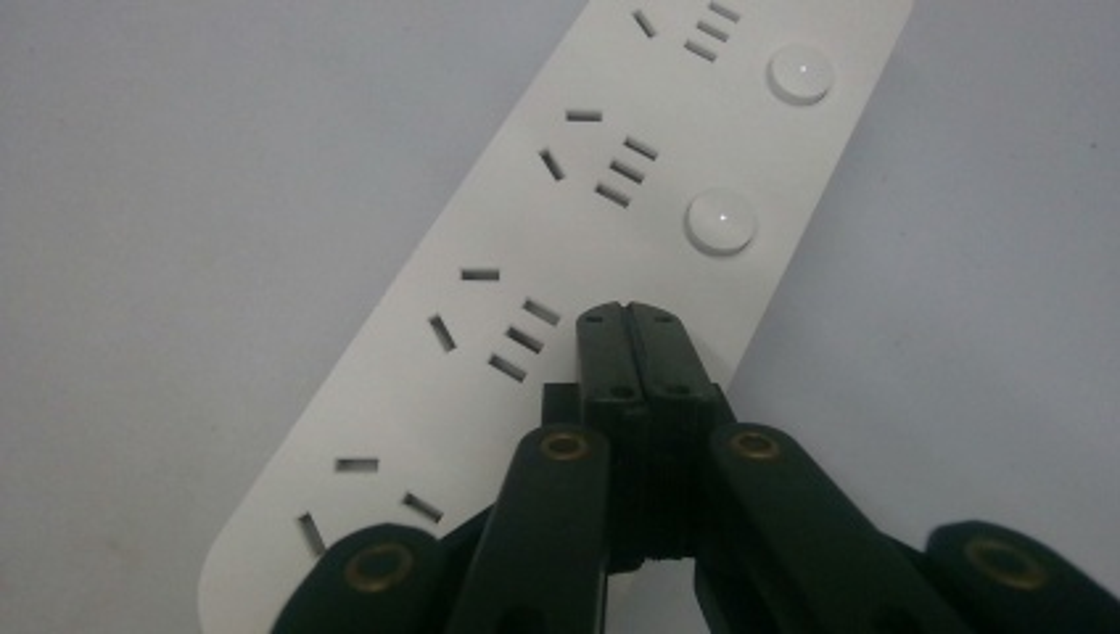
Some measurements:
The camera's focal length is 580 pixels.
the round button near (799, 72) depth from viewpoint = 12.9 cm
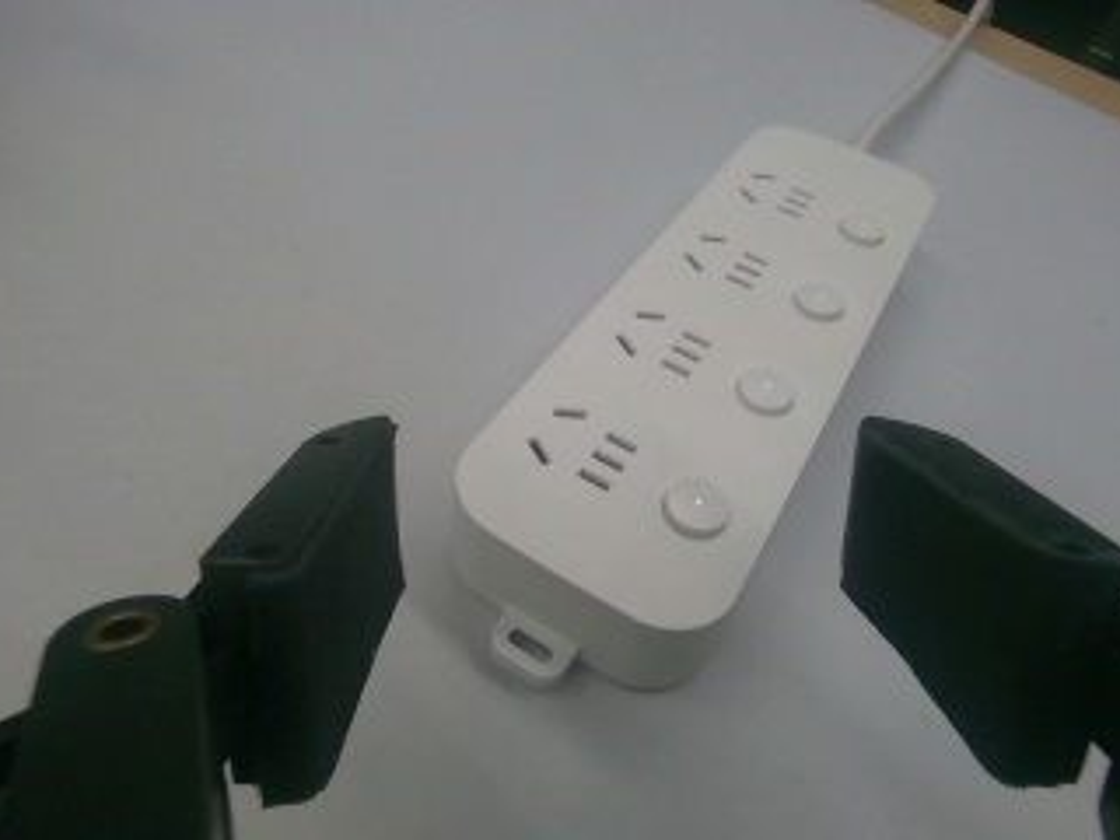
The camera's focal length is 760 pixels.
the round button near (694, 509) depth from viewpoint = 16.6 cm
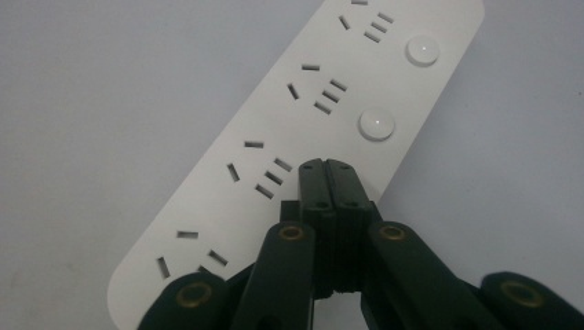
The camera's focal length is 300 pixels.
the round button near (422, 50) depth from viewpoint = 13.2 cm
